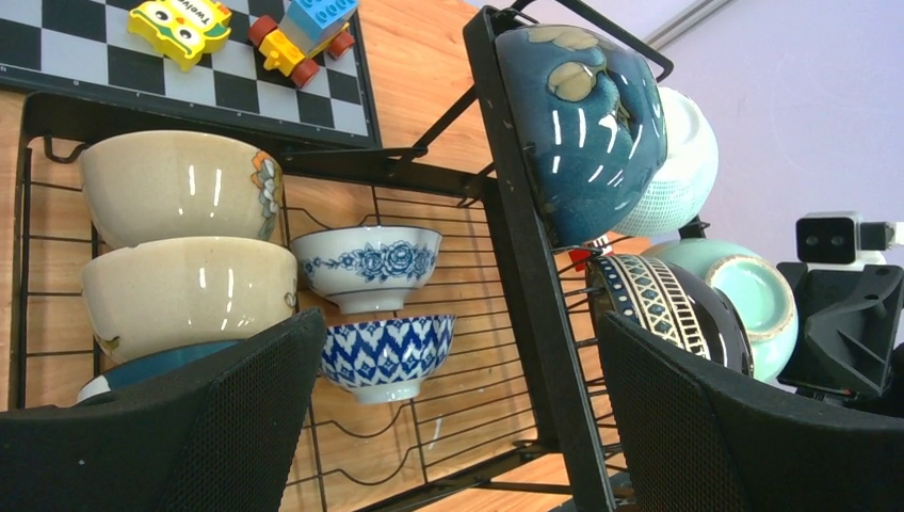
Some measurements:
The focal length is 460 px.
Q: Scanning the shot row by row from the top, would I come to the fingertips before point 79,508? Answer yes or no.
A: yes
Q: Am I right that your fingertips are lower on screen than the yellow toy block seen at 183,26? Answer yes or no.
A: yes
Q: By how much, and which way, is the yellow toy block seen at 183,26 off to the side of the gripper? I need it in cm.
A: left: 22.4
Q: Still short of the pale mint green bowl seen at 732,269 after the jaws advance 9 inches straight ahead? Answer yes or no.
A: no
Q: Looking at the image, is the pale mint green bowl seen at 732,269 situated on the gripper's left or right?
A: right
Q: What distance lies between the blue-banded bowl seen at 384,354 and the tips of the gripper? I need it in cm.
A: 16.9
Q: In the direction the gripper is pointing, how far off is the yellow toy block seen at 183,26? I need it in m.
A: 0.288
